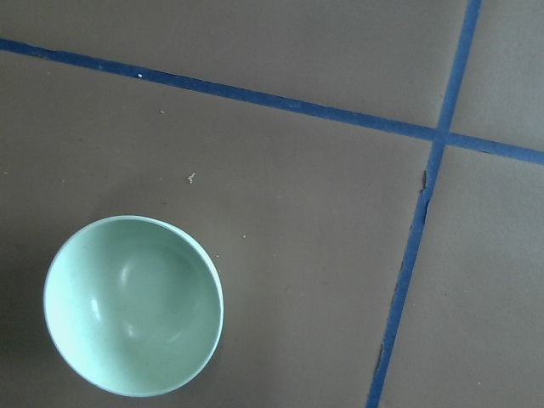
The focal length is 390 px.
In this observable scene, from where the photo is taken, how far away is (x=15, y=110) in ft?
1.108

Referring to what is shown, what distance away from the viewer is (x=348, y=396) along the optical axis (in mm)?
334

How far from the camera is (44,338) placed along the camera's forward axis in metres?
0.352

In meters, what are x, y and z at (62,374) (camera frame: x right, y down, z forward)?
(-0.190, 0.155, 0.354)

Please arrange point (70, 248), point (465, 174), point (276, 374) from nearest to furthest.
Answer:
point (70, 248), point (465, 174), point (276, 374)

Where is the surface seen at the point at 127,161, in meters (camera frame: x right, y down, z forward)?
(-0.124, -0.035, 0.333)

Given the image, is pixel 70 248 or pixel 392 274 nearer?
pixel 70 248

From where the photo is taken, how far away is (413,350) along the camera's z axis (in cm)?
32.6

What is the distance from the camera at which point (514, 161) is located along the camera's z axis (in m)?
0.307

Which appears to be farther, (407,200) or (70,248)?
(407,200)

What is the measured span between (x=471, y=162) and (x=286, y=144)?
14.7cm

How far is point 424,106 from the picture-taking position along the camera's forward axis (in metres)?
0.309

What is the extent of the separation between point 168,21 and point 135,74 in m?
0.051

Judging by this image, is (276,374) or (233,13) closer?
(233,13)

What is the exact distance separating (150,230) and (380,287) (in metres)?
0.189

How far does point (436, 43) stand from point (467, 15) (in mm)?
31

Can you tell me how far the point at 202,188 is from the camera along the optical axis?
33.0cm

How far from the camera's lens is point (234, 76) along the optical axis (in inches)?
12.58

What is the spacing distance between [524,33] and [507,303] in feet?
0.693

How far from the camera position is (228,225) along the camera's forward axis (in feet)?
1.084

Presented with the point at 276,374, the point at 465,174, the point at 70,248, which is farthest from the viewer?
the point at 276,374

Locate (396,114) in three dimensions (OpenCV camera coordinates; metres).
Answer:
(0.098, -0.070, 0.312)

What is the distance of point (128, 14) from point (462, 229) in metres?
0.322
